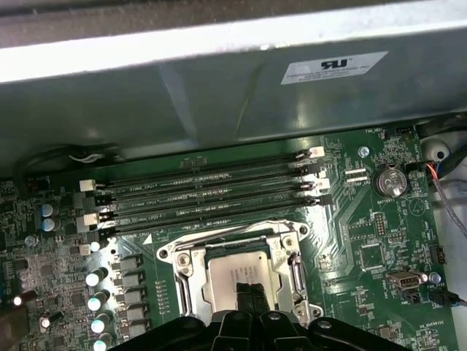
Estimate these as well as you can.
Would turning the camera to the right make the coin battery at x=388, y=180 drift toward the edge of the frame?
no

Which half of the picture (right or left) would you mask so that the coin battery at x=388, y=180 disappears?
right

